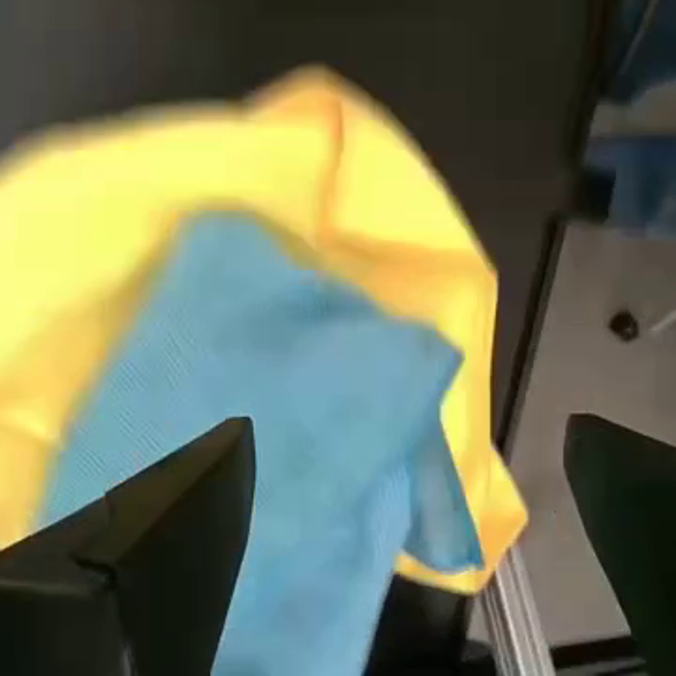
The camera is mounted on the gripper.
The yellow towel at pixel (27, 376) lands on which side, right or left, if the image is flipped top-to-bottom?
Left
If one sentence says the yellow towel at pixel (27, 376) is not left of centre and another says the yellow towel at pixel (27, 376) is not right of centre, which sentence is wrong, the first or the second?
The first
